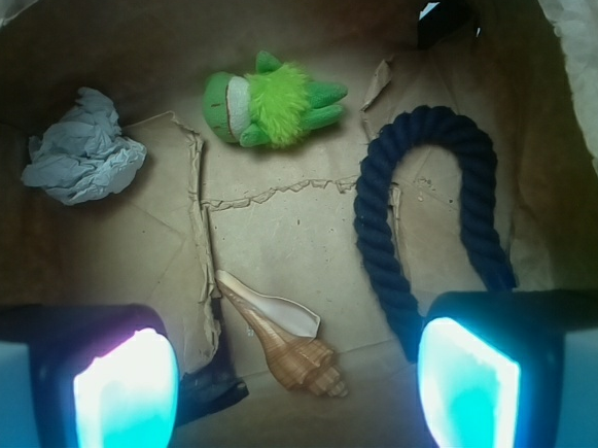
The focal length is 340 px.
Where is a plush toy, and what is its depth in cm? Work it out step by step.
Location: (272, 107)
Opposite edges: (208, 82), (322, 126)
Apparent span = √((322 - 208)² + (126 - 82)²) = 122 px
Actual span ≈ 6.7 cm
Depth = focal length × actual span / apparent span = 340 × 6.7 / 122 = 18.7 cm
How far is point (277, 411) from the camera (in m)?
0.162
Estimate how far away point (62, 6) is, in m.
0.132
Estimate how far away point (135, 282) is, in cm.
18.6
